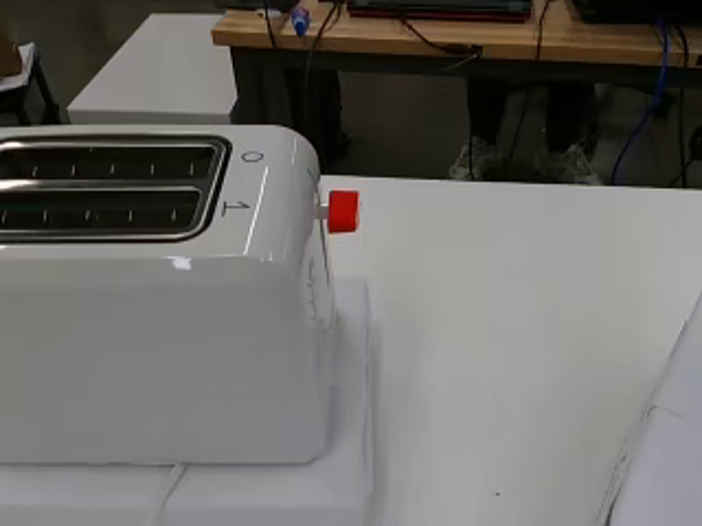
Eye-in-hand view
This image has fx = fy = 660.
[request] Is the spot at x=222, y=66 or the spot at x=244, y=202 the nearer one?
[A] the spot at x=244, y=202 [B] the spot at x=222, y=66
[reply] A
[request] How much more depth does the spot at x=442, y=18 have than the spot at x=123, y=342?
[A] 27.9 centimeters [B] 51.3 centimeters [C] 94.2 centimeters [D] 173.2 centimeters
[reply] C
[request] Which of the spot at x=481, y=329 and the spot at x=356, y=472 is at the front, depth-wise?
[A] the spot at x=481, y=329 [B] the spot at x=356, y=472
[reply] B
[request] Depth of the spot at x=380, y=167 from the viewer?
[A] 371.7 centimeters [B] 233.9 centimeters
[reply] B
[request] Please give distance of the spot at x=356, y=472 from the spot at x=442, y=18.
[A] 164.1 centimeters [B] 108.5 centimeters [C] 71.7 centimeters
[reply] B
